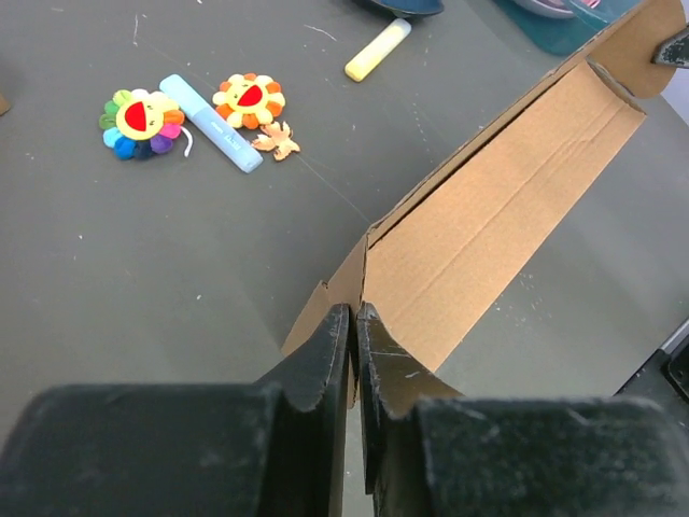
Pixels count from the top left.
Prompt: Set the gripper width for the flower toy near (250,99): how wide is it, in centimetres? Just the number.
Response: 6.5

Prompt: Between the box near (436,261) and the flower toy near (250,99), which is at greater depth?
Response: flower toy

